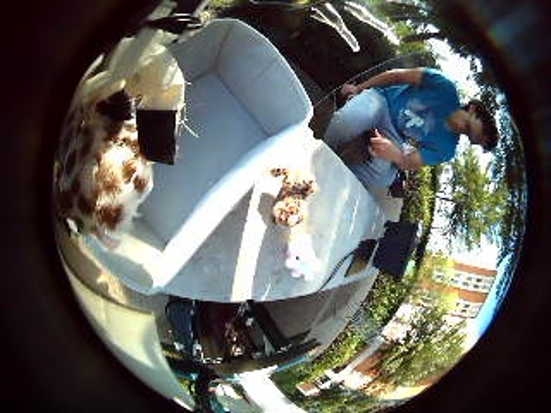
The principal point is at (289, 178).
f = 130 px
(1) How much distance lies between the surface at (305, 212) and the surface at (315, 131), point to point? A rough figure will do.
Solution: 103 centimetres.
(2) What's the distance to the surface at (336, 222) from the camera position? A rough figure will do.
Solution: 51 centimetres.
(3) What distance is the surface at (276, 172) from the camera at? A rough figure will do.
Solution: 30 centimetres.
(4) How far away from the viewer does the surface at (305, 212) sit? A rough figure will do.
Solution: 31 centimetres.
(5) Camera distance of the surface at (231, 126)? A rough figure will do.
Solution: 25 centimetres.
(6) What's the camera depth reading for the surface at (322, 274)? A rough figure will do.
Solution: 52 centimetres.
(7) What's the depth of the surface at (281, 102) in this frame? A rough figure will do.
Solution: 19 centimetres.
